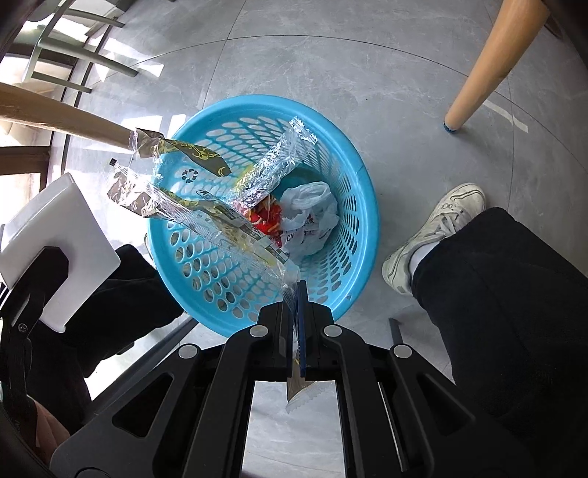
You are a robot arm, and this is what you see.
Is the blue plastic basket at pixel (353,184) nearer to the point the photo was taken from than the silver wrapper at pixel (272,166)?
(a) No
(b) Yes
(b) Yes
What is the depth separation between point (179,283) and point (287,86), the farther of the two?
(a) 29 cm
(b) 16 cm
(c) 9 cm
(d) 50 cm
(b) 16 cm
What's the range from the camera to the crumpled white bag at pixel (312,213)?
(a) 37 cm
(b) 73 cm
(a) 37 cm
whats closer to the camera point (145,267) or point (239,145)
(a) point (145,267)
(b) point (239,145)
(b) point (239,145)
Could you tell me how far apart the blue plastic basket at pixel (353,184) and the silver wrapper at pixel (272,166) really are?
(a) 3 cm
(b) 6 cm
(c) 11 cm
(c) 11 cm
